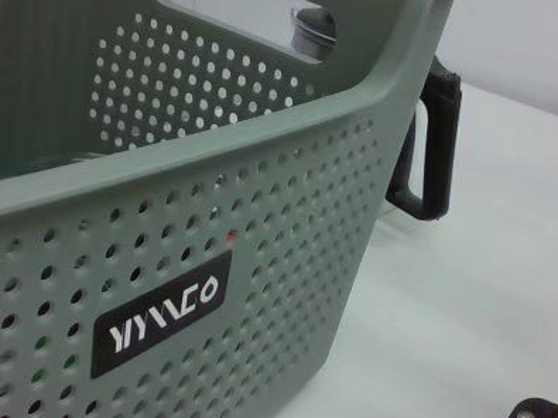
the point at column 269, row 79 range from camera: 42.5 centimeters
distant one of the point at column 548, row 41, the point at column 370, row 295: the point at column 548, row 41
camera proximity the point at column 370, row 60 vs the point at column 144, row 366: the point at column 144, row 366
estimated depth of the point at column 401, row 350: 44.2 centimeters
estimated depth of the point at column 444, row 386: 42.2 centimeters
